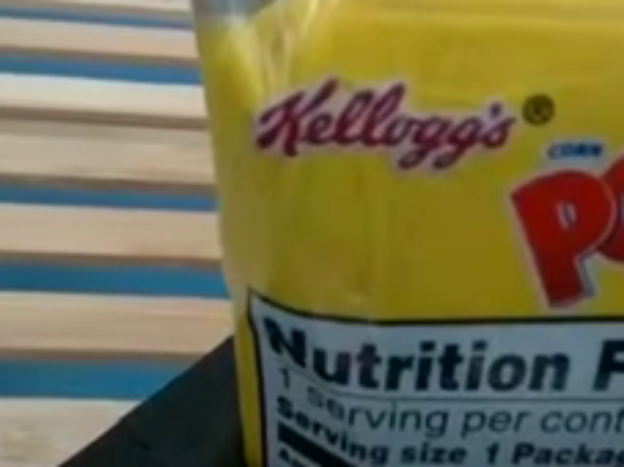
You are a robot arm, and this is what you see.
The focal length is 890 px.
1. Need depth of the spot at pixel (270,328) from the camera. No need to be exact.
about 0.06 metres
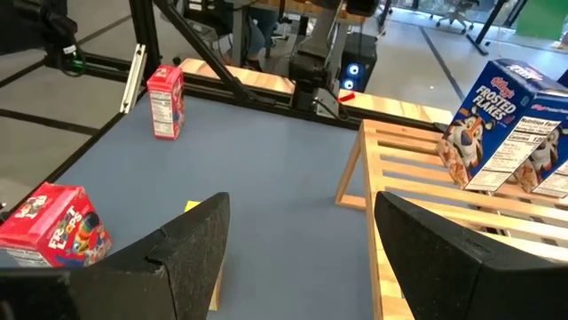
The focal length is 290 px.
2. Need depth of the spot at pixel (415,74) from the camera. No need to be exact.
about 3.03 metres
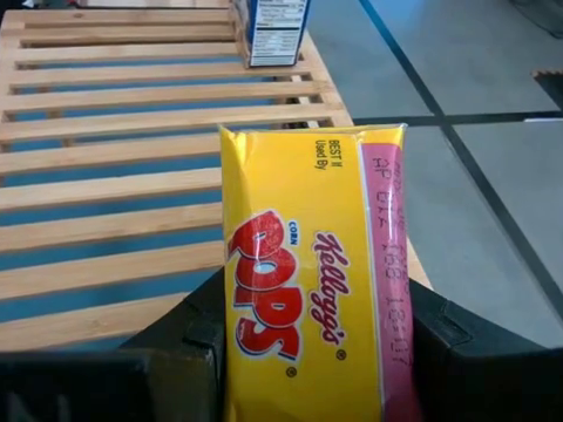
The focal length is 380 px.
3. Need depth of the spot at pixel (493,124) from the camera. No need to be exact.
about 1.94 metres
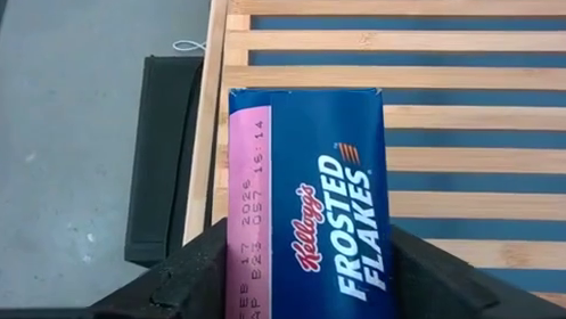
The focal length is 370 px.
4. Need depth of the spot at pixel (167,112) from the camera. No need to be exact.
about 0.75 metres
